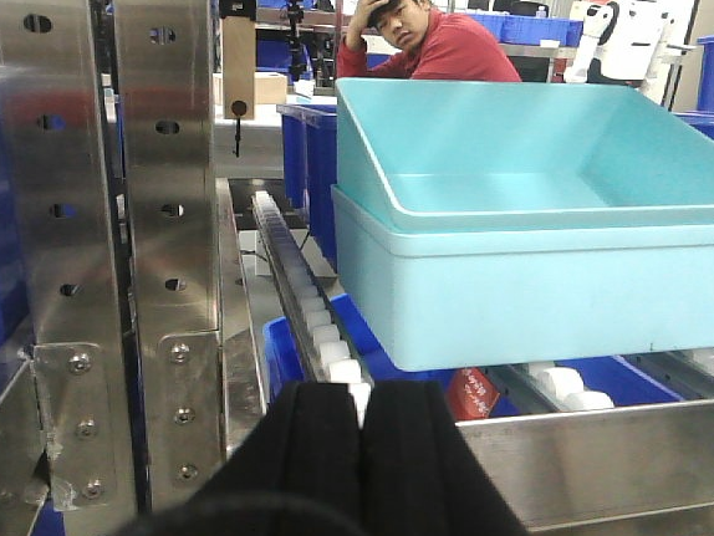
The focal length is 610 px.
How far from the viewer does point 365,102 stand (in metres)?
0.564

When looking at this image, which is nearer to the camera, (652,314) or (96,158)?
(96,158)

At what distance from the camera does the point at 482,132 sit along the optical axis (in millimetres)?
619

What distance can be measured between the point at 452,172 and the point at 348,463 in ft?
1.822

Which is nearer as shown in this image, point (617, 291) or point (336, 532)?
point (336, 532)

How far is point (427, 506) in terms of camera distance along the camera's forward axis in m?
0.081

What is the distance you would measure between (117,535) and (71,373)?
12.4 cm

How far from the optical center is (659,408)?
37.0cm

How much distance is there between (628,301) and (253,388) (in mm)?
264

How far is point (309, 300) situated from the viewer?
0.504 meters

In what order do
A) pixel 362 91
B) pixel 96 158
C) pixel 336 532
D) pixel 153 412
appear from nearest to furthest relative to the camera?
pixel 336 532 < pixel 96 158 < pixel 153 412 < pixel 362 91

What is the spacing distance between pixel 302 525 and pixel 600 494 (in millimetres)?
340

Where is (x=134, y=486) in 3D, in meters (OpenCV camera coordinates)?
(-0.147, 0.145, 0.413)

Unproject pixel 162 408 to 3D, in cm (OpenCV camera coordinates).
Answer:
(-12.4, 9.0, 39.5)

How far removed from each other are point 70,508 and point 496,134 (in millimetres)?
492

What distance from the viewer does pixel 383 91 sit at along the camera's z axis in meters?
0.566

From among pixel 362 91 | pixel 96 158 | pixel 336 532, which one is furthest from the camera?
pixel 362 91

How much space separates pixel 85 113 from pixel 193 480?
0.821 ft

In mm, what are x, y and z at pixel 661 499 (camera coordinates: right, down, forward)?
(182, 138, 377)

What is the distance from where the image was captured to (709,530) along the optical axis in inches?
15.20

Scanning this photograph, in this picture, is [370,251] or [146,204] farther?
[370,251]

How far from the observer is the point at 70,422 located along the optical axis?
38.3 centimetres

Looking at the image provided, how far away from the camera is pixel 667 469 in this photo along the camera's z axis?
0.374m
